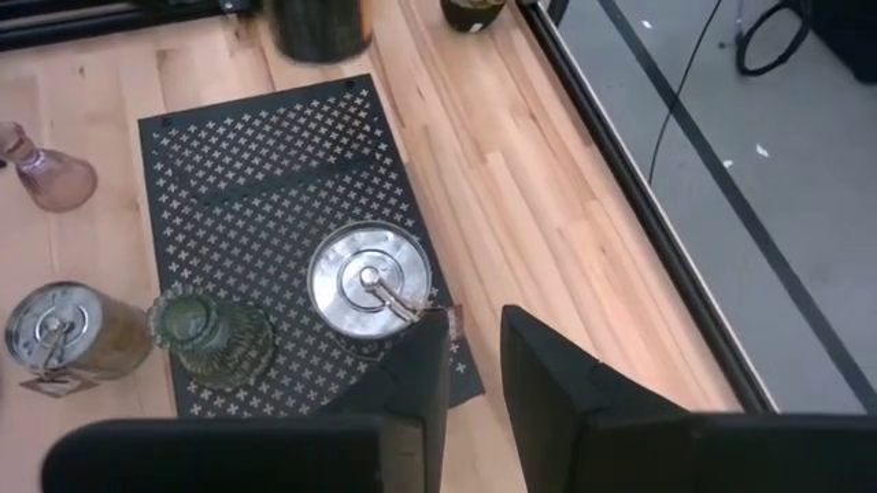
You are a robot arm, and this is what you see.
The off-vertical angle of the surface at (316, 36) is 19 degrees.
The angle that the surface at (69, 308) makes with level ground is 4 degrees.
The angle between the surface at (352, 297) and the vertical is 86 degrees.
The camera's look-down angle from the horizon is 67 degrees.
